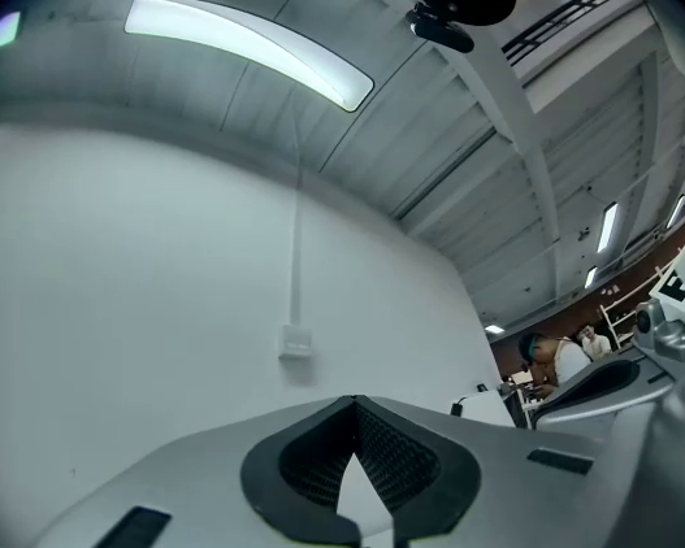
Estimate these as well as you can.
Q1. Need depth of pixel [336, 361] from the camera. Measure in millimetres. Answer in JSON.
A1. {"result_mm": 575}

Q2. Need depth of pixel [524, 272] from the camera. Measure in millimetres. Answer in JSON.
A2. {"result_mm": 2463}

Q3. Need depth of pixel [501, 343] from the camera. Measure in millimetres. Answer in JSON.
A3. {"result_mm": 3948}

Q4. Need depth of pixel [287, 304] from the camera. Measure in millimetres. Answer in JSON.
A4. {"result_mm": 602}

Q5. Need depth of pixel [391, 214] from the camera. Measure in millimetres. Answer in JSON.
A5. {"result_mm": 1692}

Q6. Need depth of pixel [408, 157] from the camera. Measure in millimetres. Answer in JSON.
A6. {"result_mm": 1305}

